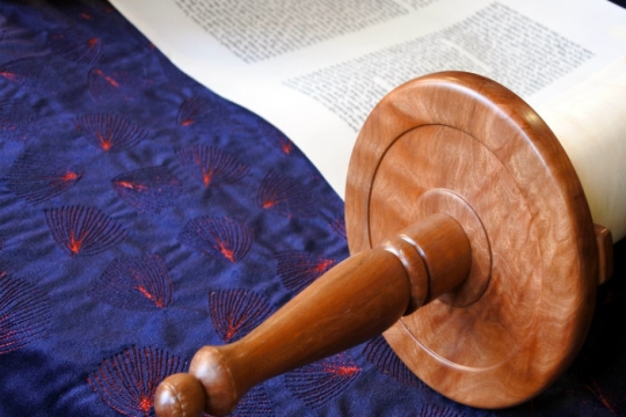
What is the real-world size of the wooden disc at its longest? 0.235 m
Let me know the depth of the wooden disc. 0.817 m
